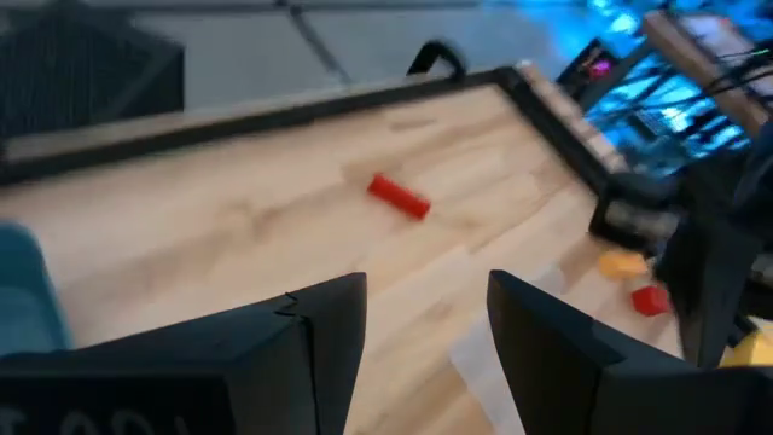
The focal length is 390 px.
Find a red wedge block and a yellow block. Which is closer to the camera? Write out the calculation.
Red wedge block: at (384, 189), depth ≈ 46.4 cm
Yellow block: at (621, 264), depth ≈ 56.2 cm
Depths: 46.4 < 56.2
Closer to the camera: red wedge block
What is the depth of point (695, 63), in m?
1.544
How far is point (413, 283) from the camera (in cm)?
43.0
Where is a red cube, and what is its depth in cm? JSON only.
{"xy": [650, 296], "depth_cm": 54.7}
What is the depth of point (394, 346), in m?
0.381
